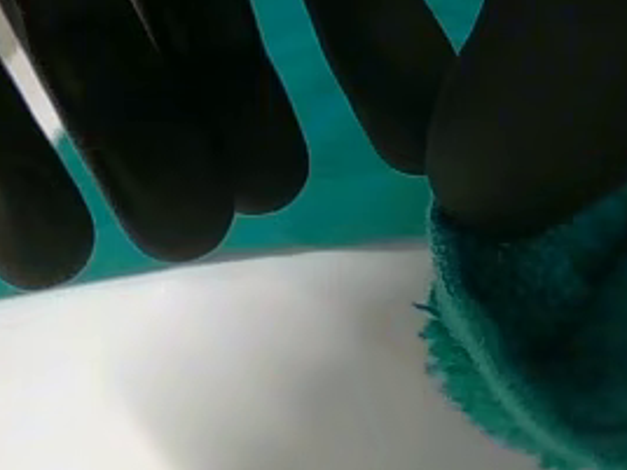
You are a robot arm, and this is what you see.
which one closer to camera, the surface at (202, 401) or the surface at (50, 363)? the surface at (202, 401)
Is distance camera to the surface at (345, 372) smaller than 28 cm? yes
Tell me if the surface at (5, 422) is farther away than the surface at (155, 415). yes
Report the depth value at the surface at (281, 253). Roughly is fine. 23 cm
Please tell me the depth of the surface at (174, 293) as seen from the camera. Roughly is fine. 25 cm
